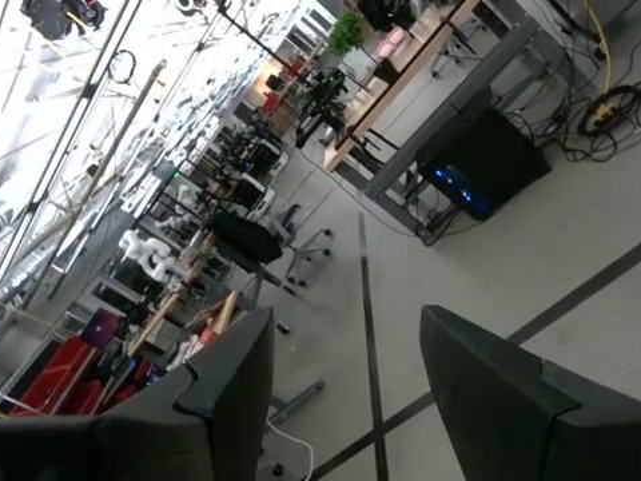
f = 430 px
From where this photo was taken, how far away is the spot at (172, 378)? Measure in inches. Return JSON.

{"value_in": 2.6}

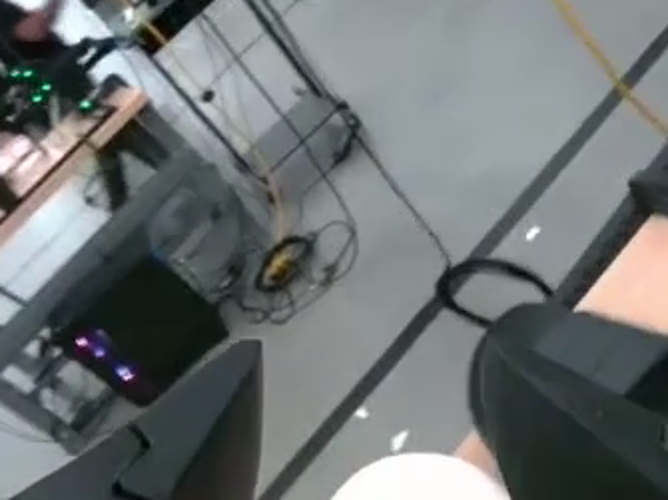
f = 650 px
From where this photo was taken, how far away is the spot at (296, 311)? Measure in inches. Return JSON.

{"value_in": 91.4}

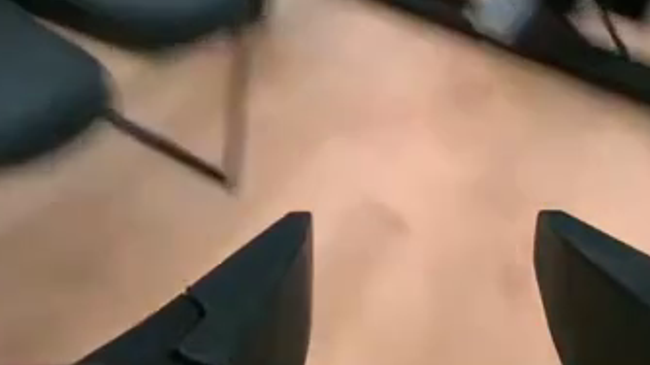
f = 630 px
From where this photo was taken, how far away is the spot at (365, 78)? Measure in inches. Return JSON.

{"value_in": 24.9}

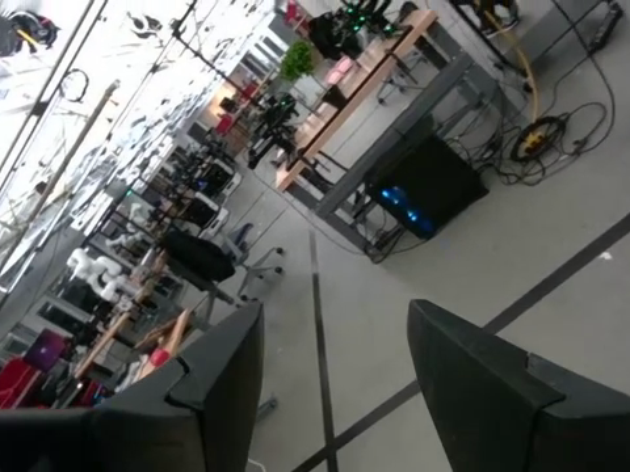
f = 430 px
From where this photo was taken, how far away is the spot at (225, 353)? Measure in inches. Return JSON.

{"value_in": 2.9}

